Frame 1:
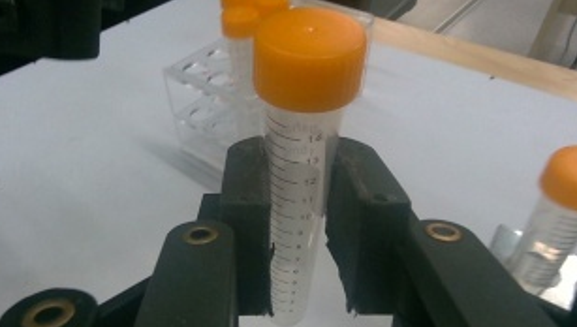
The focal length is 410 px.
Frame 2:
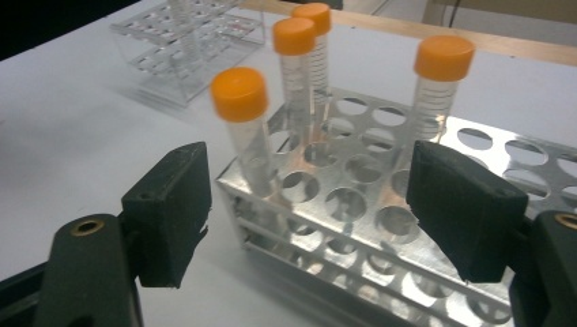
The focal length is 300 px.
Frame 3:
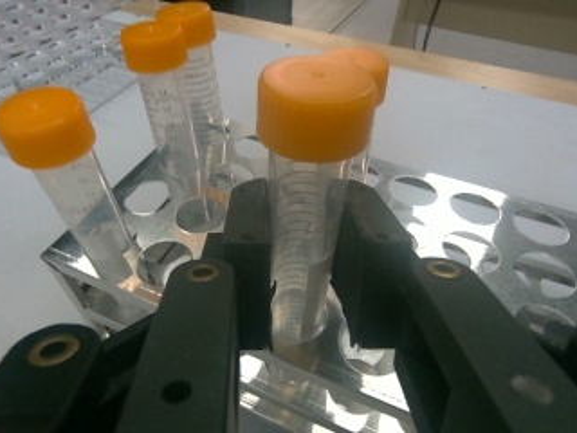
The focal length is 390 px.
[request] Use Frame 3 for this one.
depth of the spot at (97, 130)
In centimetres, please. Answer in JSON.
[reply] {"answer_cm": 30.2}
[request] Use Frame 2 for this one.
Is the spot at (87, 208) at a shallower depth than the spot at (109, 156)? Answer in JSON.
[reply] {"answer": true}
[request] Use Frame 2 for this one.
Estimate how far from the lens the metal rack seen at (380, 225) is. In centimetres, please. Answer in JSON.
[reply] {"answer_cm": 12.6}
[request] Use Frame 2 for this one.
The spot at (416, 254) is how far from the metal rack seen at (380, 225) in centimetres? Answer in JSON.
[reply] {"answer_cm": 1.8}
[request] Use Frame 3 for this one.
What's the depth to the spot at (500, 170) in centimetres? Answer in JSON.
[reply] {"answer_cm": 28.7}
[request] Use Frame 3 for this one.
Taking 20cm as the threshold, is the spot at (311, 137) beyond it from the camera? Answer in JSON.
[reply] {"answer": false}
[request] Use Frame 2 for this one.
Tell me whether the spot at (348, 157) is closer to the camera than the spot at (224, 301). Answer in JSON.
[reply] {"answer": true}
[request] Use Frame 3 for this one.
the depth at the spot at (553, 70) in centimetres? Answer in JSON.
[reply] {"answer_cm": 187.7}
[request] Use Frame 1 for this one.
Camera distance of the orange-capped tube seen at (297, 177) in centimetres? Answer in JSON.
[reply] {"answer_cm": 8.3}
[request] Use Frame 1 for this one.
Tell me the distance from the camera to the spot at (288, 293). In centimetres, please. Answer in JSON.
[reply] {"answer_cm": 11.2}
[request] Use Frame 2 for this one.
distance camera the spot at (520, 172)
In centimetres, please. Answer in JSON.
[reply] {"answer_cm": 14.0}
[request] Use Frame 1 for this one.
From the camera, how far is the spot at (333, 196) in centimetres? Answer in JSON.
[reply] {"answer_cm": 9.4}
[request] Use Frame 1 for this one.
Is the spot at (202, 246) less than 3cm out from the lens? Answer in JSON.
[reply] {"answer": false}
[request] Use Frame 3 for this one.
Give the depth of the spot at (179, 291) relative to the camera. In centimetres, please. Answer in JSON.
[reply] {"answer_cm": 6.7}
